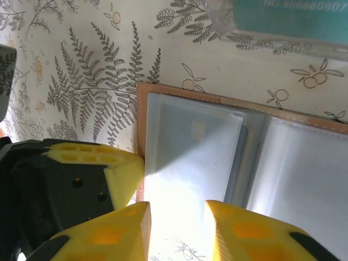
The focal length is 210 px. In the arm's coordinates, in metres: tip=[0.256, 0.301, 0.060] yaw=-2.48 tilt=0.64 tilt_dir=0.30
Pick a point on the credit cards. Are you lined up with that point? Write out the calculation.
Credit cards: at (197, 136)
Spot straight below the gripper: (215, 178)
Offset right in the picture ≈ -0.012 m
Offset up in the picture ≈ 0.024 m
Picture right, in the arm's axes = (cos(yaw), sin(yaw)) = (cos(-2.48), sin(-2.48)) = (-0.789, -0.614)
Picture up, in the arm's axes = (-sin(yaw), cos(yaw)) = (0.614, -0.789)
Move = offset right · picture right + offset up · picture up = -0.012 · (-0.789, -0.614) + 0.024 · (0.614, -0.789) = (0.024, -0.012) m
New position = tip + move = (0.256, 0.301) + (0.024, -0.012) = (0.280, 0.289) m
Distance to move = √(0.024² + (-0.012)²) = 0.027 m
Lined up (within 0.02 m)? 0.027 ≥ 0.02, so no
